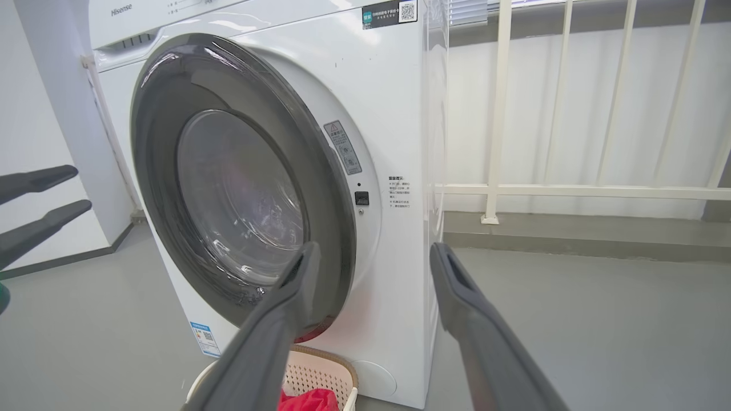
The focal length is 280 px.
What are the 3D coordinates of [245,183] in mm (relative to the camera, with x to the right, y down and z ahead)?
(-230, -86, 540)

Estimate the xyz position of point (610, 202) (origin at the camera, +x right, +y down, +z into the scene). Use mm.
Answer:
(1097, -114, 1226)

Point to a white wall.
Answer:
(49,83)

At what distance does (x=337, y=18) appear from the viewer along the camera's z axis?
346mm

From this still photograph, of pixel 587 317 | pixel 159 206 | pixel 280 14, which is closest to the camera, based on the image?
pixel 280 14

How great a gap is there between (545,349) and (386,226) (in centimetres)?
60.6

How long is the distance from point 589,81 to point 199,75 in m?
1.35

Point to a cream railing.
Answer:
(502, 115)

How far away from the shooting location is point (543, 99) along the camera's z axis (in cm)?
114.1

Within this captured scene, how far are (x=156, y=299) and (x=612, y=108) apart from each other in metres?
1.89

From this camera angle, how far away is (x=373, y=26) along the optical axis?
1.104 feet

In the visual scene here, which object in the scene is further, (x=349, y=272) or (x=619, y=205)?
(x=619, y=205)

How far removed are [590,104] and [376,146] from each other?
47.02 inches

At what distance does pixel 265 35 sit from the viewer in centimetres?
38.3

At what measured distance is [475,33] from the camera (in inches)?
44.00

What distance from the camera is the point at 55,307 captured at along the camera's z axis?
3.629 feet

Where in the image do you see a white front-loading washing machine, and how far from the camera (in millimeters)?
(394, 143), 380 millimeters

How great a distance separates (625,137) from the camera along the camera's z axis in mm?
1086

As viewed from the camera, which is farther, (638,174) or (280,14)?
(638,174)

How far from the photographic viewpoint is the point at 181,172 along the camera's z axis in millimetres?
526
